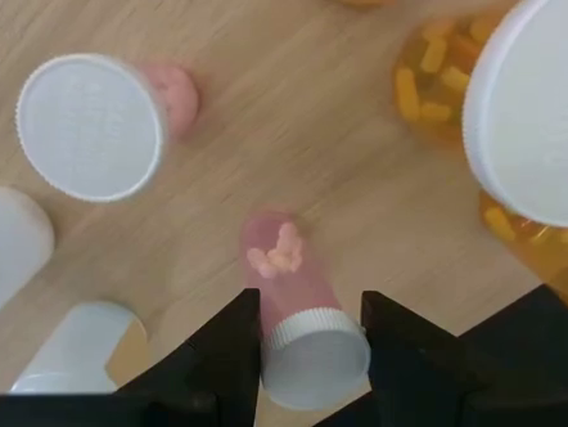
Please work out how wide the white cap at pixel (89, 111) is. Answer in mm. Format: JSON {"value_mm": 26}
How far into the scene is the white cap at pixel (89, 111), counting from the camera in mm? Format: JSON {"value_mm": 74}
